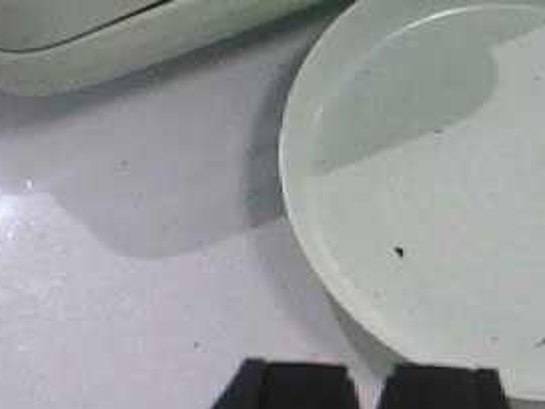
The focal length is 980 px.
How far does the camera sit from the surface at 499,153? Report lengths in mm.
368 millimeters.
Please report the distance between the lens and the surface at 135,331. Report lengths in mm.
Roughly 348 millimeters.
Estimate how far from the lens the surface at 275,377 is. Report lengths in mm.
Maybe 109 millimeters.
